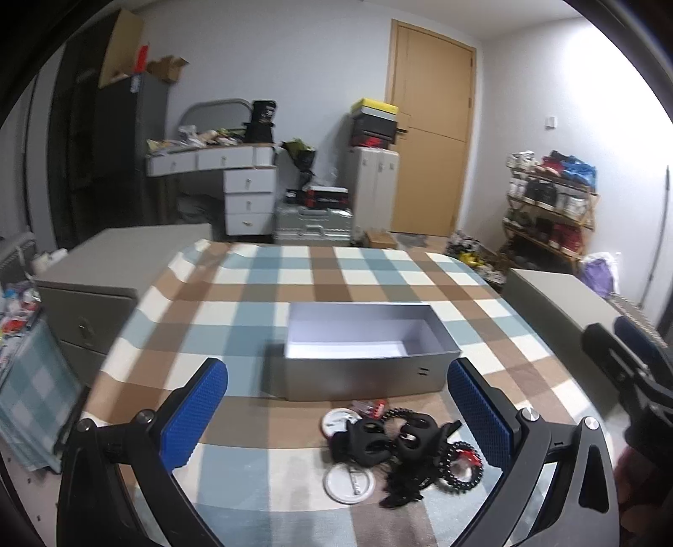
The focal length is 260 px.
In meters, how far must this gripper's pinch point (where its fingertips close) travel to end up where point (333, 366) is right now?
0.109

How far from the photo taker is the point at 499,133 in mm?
1668

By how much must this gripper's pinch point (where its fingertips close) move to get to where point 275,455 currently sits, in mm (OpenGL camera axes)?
(-55, -116, -64)

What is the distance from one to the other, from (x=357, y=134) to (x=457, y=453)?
6.372 ft

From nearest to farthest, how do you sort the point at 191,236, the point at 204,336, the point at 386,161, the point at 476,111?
the point at 204,336 → the point at 191,236 → the point at 386,161 → the point at 476,111

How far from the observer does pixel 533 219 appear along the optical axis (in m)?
1.298

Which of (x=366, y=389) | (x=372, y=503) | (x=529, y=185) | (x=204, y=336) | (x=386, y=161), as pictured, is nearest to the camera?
(x=372, y=503)

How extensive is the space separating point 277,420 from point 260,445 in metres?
0.034

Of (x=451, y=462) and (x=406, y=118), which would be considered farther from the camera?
(x=406, y=118)

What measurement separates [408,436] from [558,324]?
41.7 cm

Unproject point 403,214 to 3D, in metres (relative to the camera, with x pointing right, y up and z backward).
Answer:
(0.623, 0.684, -2.312)

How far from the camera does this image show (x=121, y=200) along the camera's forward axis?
1352mm

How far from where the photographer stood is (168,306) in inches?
14.47

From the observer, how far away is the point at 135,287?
32.5 cm

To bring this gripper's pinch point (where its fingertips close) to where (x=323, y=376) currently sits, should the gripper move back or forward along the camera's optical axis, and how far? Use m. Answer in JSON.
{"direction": "forward", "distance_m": 0.107}

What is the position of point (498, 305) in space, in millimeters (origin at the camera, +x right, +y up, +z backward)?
(338, -38, -468)

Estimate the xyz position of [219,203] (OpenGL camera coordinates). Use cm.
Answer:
(-91.6, 65.5, -179.4)

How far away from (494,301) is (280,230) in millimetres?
1277

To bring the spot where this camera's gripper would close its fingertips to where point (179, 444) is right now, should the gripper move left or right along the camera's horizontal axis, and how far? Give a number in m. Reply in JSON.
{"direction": "left", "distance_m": 0.049}

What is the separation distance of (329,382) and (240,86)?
7.454ft

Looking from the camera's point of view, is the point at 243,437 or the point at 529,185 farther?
the point at 529,185

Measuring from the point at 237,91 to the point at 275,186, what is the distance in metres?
0.980

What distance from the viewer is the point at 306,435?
0.714ft

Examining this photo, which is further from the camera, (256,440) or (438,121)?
(438,121)

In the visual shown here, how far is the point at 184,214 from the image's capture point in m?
1.648

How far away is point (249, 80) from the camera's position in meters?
1.505

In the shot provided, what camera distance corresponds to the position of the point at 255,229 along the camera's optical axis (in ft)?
5.648
